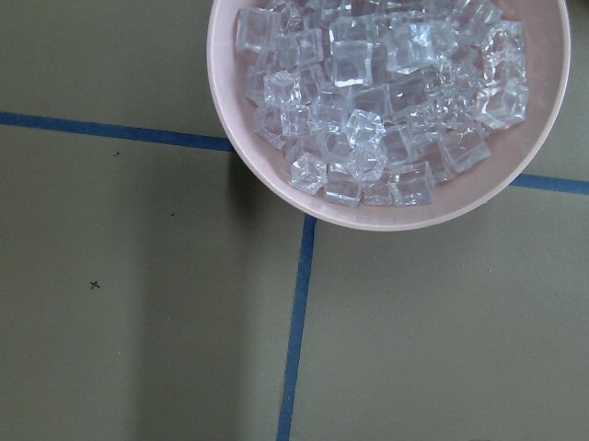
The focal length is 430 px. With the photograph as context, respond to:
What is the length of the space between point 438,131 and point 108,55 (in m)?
0.264

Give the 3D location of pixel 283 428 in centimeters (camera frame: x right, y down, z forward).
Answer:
(-1.0, 17.3, 35.1)

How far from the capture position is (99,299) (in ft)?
1.154

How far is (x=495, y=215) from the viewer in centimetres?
34.0

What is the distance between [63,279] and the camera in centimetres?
35.2

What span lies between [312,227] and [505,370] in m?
0.196

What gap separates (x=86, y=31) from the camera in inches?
13.47

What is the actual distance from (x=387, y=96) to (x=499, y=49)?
0.075 meters

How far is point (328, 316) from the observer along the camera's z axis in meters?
0.347

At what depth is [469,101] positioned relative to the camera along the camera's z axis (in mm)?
274

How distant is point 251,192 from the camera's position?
0.344 m

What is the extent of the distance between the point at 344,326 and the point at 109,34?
0.996 feet

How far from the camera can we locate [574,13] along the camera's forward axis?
0.330 metres

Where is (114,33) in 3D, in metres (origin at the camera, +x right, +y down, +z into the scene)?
(-0.146, -0.150, 0.342)

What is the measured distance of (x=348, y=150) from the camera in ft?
0.908

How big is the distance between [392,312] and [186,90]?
0.245 meters

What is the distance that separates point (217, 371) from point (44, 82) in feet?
0.905

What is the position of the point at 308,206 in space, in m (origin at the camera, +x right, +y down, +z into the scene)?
(0.008, -0.008, 0.258)
